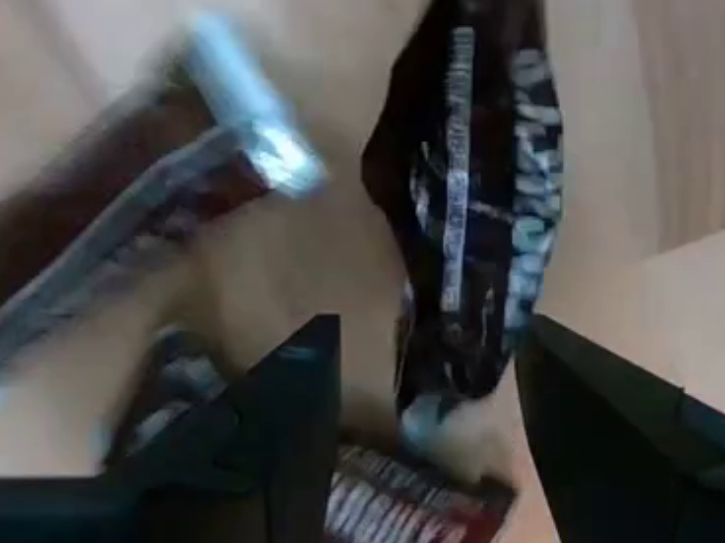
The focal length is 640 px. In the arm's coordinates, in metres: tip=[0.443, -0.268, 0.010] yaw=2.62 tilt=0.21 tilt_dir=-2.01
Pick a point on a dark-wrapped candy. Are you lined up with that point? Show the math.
Dark-wrapped candy: at (475, 185)
Going straight down, the gripper lands at: (445, 349)
Offset right in the image ≈ 0.003 m
Offset up in the image ≈ 0.028 m
Image right, in the arm's axes = (cos(yaw), sin(yaw)) = (cos(2.62), sin(2.62)) = (-0.867, 0.498)
Image up, in the arm's axes = (-sin(yaw), cos(yaw)) = (-0.498, -0.867)
Move = offset right × image right + offset up × image up = 0.003 × (-0.867, 0.498) + 0.028 × (-0.498, -0.867) = (-0.017, -0.023) m
Goal = tip + move = (0.443, -0.268) + (-0.017, -0.023) = (0.426, -0.291) m
Distance to move = √((-0.017)² + (-0.023)²) = 0.029 m
Lined up (within 0.02 m)? 0.029 ≥ 0.02, so no
